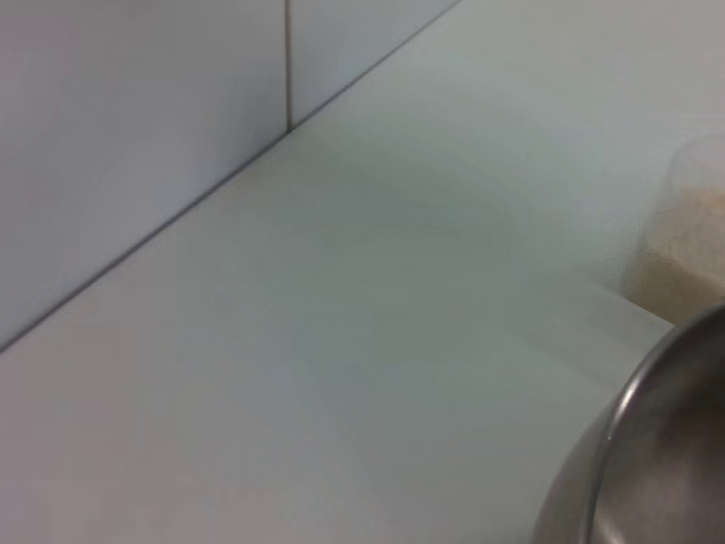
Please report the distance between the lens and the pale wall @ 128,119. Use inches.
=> Roughly 12.9 in from the viewpoint.
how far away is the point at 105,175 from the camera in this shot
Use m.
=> 0.336 m from the camera.
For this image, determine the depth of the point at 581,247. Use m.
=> Around 0.398 m.
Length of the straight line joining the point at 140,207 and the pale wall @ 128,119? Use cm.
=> That's roughly 5.4 cm.
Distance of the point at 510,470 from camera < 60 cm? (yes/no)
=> Yes
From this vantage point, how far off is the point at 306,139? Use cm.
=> Maybe 43.7 cm.
